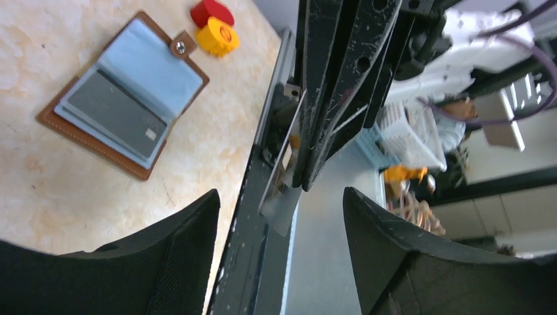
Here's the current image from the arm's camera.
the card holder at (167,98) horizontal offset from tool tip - left 0.133 meters
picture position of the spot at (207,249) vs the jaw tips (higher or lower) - lower
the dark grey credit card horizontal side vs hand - left
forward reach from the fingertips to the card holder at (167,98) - 0.178 meters
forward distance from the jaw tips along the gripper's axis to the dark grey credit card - 0.131 meters
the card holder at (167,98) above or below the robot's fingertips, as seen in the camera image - above
